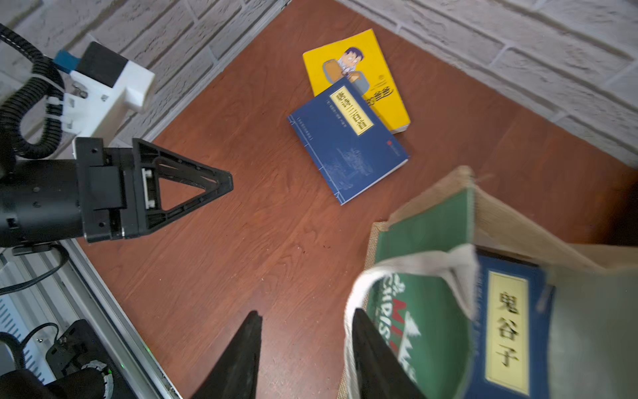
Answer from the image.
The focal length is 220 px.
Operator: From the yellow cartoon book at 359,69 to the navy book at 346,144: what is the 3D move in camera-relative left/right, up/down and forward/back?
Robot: 3 cm to the left, 14 cm down, 5 cm back.
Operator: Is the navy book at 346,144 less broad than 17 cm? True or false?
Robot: True.
